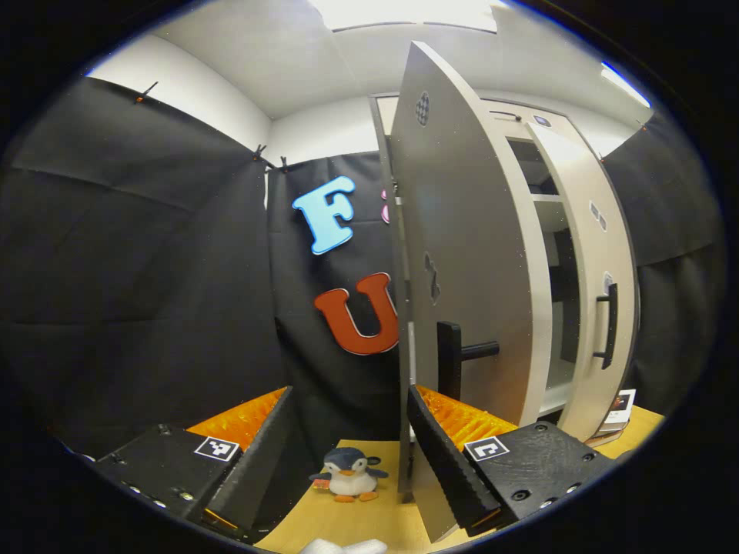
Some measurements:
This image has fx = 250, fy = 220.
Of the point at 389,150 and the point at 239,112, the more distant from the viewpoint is the point at 239,112.
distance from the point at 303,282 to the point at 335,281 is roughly 14 cm
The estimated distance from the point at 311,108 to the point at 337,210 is 119 cm.
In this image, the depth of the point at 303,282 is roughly 106 cm.
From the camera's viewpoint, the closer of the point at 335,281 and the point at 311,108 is the point at 335,281.
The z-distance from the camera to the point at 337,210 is 105 cm.
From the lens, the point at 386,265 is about 103 cm away.
